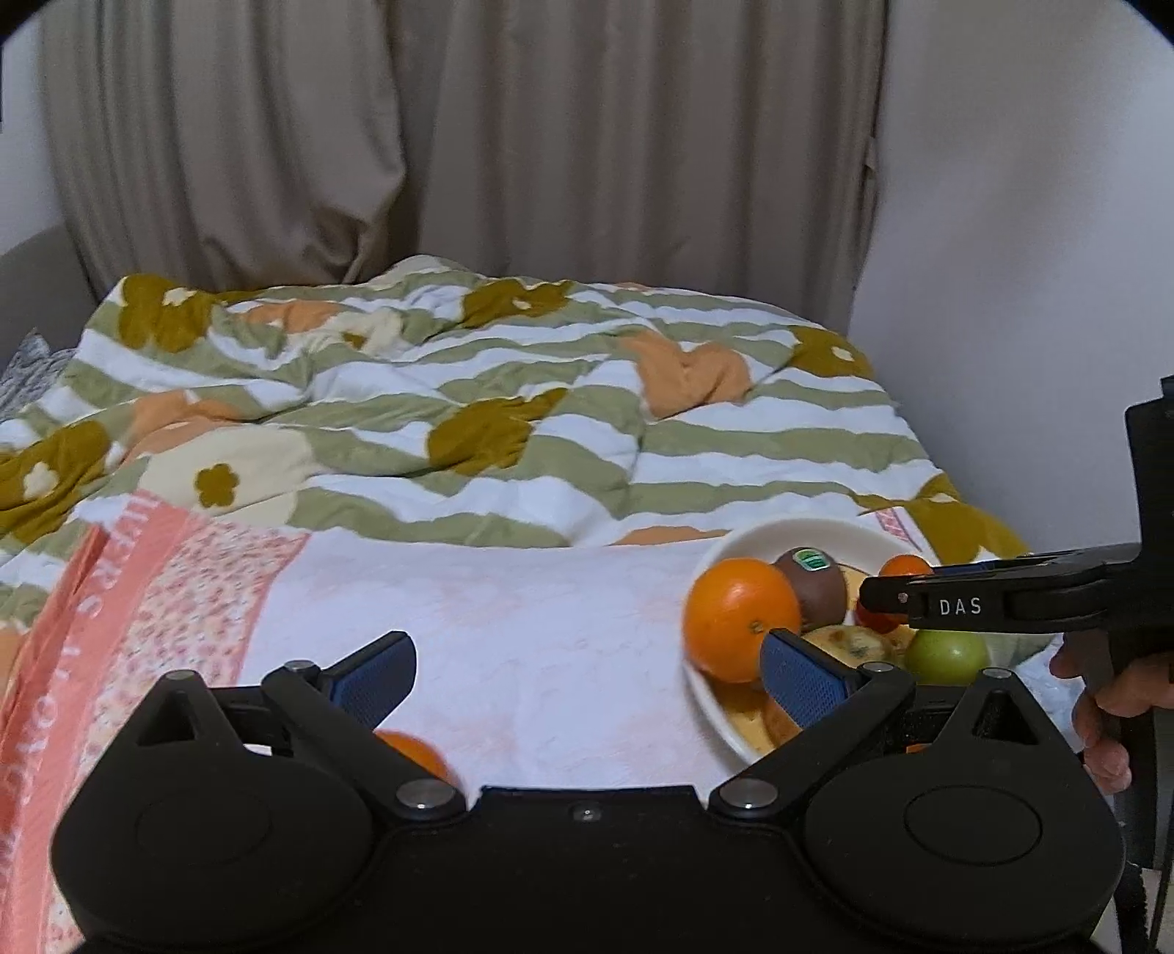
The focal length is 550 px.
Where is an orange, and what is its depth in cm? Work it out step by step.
Pixel: (743, 597)
Endpoints: (693, 664), (779, 571)
Size in pixels = √((779 − 693)² + (664 − 571)²) = 127 px
True size ≈ 5.9 cm
Depth = focal length × true size / size in pixels = 550 × 5.9 / 127 = 25.6 cm
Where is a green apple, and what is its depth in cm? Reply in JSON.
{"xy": [943, 657], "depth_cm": 24.7}
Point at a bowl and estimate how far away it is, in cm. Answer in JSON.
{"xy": [862, 548], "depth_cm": 33.8}
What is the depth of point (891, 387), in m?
1.071
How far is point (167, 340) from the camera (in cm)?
75.0
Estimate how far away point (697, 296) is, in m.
1.157
